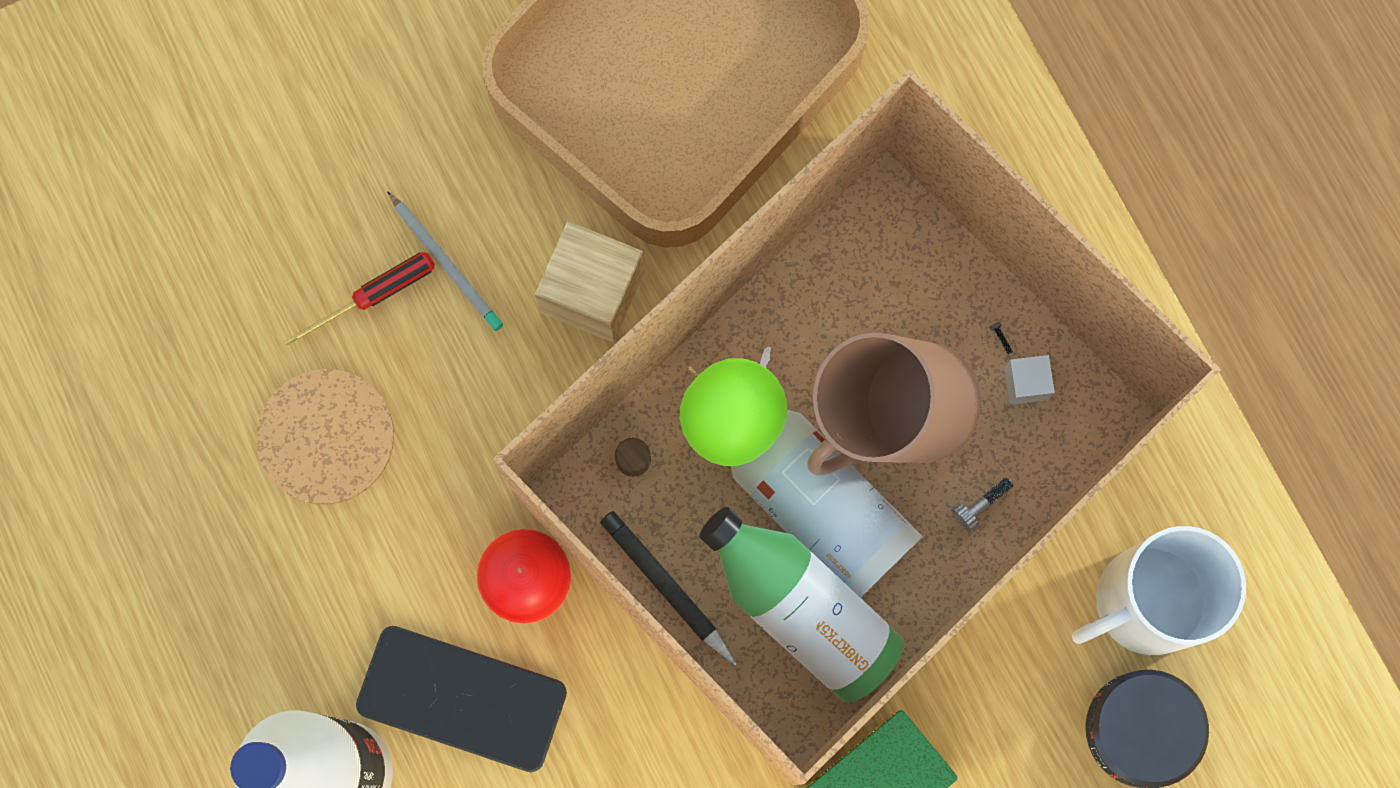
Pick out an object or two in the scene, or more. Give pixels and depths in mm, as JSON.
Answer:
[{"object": "coaster", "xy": [325, 436], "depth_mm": 1538}, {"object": "bottle", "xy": [827, 508], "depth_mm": 1460}]

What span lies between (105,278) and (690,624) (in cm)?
52.6

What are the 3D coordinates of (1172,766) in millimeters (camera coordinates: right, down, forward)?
(342, 269, 1462)

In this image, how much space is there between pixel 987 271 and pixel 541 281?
346mm

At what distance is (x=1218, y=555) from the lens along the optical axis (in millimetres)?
1441

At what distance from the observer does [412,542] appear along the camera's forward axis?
5.007ft

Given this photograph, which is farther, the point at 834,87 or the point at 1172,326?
the point at 834,87

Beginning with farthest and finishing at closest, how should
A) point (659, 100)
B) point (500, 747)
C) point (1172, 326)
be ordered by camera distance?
point (659, 100) > point (500, 747) > point (1172, 326)

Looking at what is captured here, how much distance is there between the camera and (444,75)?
5.244 feet

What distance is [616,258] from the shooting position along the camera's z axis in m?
1.507

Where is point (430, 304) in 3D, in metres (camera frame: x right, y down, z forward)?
(-0.208, -0.069, 1.562)

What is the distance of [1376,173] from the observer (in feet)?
7.485

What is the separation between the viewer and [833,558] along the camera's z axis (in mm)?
1465

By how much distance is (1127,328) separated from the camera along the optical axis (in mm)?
1454

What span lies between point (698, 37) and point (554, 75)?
11.8cm

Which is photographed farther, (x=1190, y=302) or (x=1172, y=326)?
(x=1190, y=302)

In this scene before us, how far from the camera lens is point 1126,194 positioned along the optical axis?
7.465 ft

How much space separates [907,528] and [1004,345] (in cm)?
17.6
